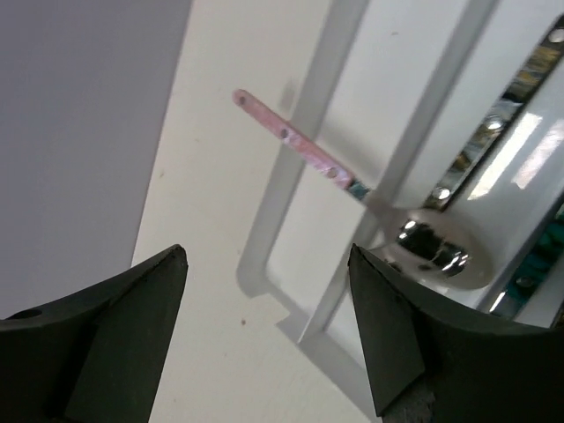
The range from the camera to the pink-handled spoon at 352,185 is 23 cm.
Measured from the camera, the closer of point 194,63 and the tray at 269,221 is the tray at 269,221.
Looking at point 454,330 and point 72,238, the camera sits closer to point 454,330.
The extra depth of point 75,268 over point 420,71 is 23 cm.
